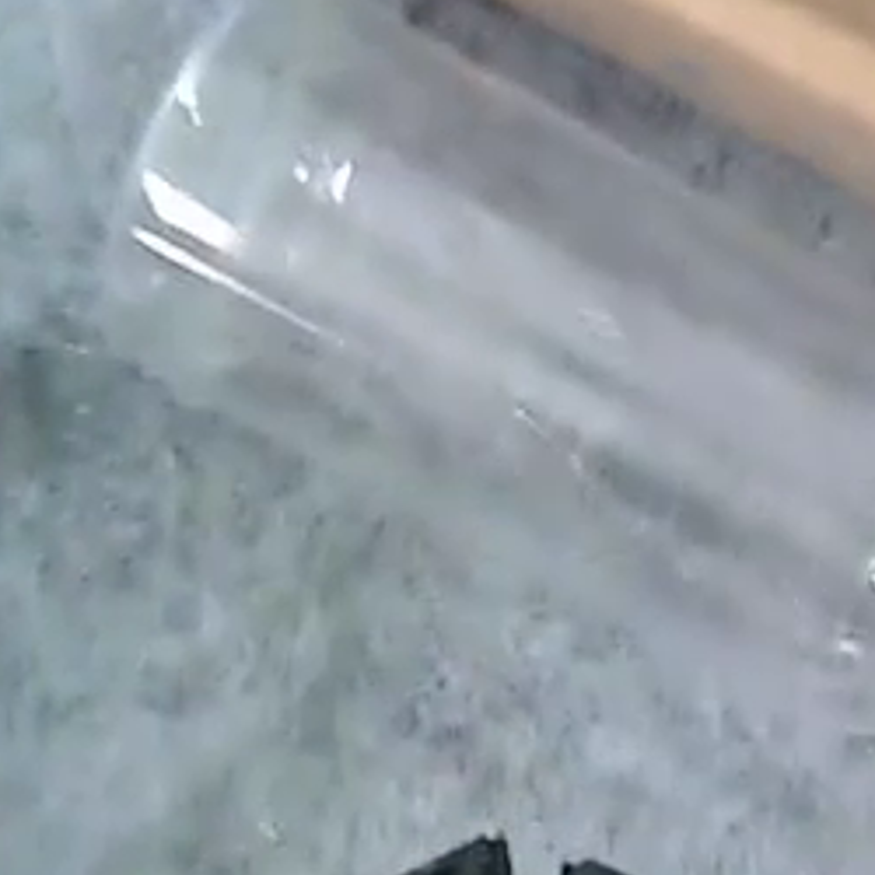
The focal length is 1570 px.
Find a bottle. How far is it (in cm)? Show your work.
Position in the image: (383, 257)
Edges: (555, 586), (758, 235)
Span in the image = sqrt((758 - 555)**2 + (586 - 235)**2) = 405 px
Physical span ~ 4.8 cm
Distance from the camera = focal length * physical span / span in the image = 1570 * 4.8 / 405 = 18.6 cm
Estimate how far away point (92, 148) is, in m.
0.180
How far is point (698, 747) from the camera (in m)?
0.193
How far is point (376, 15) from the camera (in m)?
0.179
